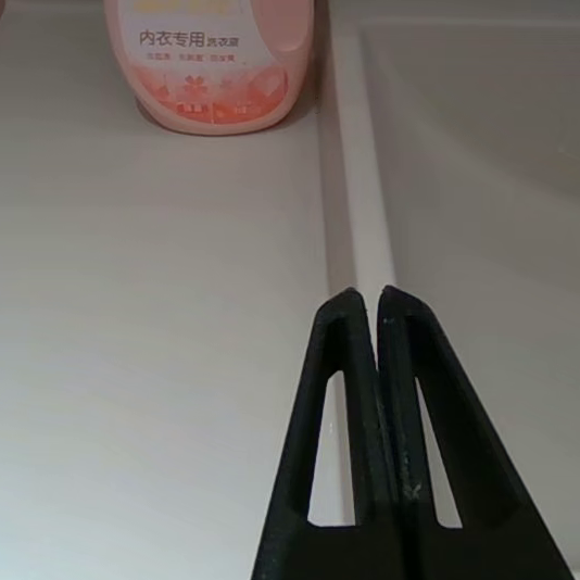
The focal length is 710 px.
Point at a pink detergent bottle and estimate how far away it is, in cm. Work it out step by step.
Position in the image: (207, 1)
Opposite edges: (111, 39), (311, 39)
Size in pixels = 311 - 111 = 200 px
Actual size ~ 11.5 cm
Depth = focal length * actual size / size in pixels = 710 * 11.5 / 200 = 40.8 cm
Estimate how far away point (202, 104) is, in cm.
43.1
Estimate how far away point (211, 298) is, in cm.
37.5
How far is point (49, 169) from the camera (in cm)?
42.9
